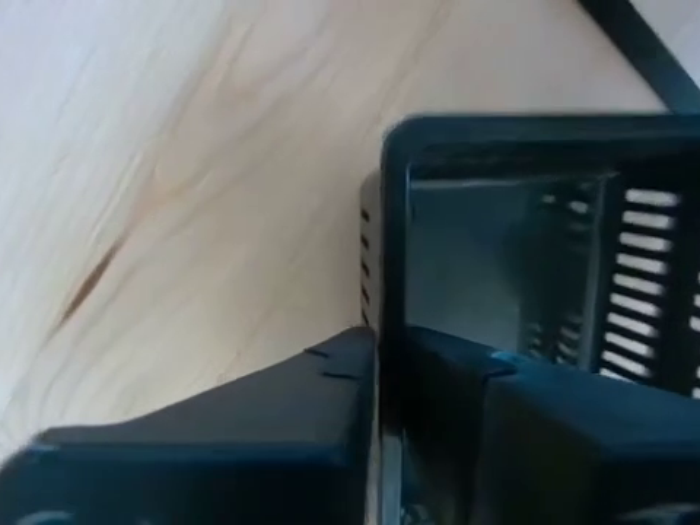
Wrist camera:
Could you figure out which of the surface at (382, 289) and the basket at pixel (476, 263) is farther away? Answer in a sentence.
Of the surface at (382, 289) and the basket at pixel (476, 263), the one with the larger depth is the basket at pixel (476, 263).

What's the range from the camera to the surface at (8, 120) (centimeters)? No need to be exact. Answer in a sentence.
Relative to the camera, the surface at (8, 120) sits at a depth of 11 cm.

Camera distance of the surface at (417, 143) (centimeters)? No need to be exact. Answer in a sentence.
Relative to the camera, the surface at (417, 143) sits at a depth of 9 cm.

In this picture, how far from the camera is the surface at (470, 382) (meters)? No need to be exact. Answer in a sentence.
The estimated depth of the surface at (470, 382) from the camera is 0.06 m.

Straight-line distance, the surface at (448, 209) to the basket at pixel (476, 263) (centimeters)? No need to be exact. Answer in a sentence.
The distance separating the surface at (448, 209) and the basket at pixel (476, 263) is roughly 2 cm.

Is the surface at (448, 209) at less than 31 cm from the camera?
Yes.

